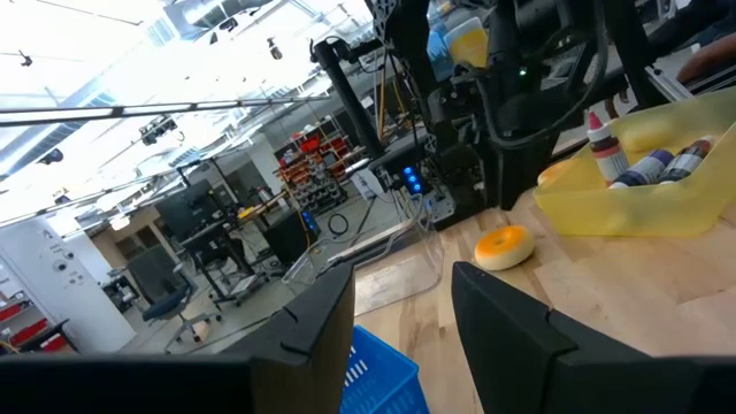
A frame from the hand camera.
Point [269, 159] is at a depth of 200 inches.
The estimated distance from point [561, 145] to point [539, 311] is 34 inches.
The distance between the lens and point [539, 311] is 3 inches.
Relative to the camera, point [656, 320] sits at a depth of 12 inches.
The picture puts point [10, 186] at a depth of 158 inches.
